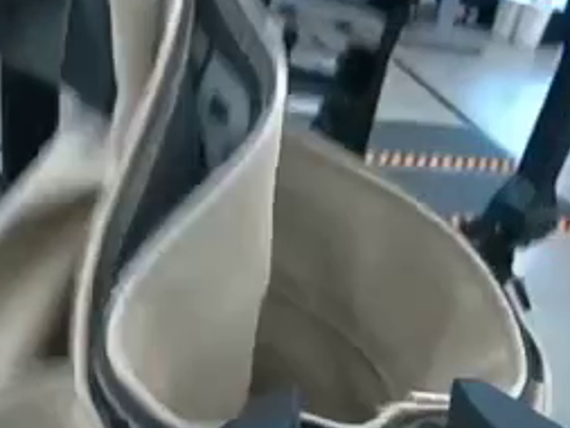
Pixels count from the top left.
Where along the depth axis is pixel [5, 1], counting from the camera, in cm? 21 cm
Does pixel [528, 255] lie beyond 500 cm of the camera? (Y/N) N
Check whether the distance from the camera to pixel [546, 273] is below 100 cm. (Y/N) N
